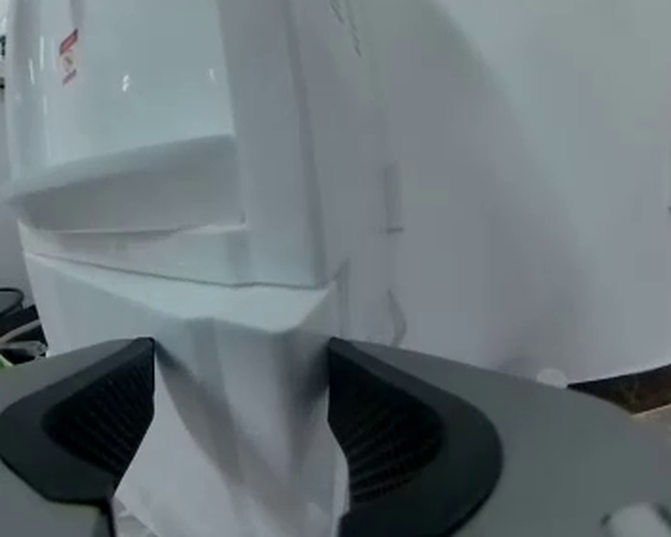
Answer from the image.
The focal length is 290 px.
How far is the surface at [103, 120] from me, looking through this camera?
1) 12 cm 2) 33 cm 3) 55 cm 4) 20 cm
1)

I'd like to know the distance between the surface at [193, 155] and the surface at [437, 238].
1) 50 cm 2) 32 cm
2)

The surface at [46, 235] and the surface at [477, 185]: which is further from the camera?
1) the surface at [46, 235] 2) the surface at [477, 185]
2)

What's the distance to the surface at [193, 155] from the camera position?
1) 20 cm 2) 2 cm 3) 4 cm 4) 9 cm
4)

In the actual world, the surface at [477, 185] is how far from the surface at [46, 235]?
1) 42 cm 2) 12 cm 3) 22 cm
1)

For the surface at [117, 296] and the surface at [437, 238], whose distance to the camera is larger?
1) the surface at [117, 296] 2) the surface at [437, 238]
2)

Between the surface at [103, 120] and the surface at [117, 296], how far is it?
1) 12 cm 2) 90 cm 3) 46 cm 4) 24 cm
1)

depth from camera for the surface at [182, 197]
1) 10 cm 2) 6 cm
1)

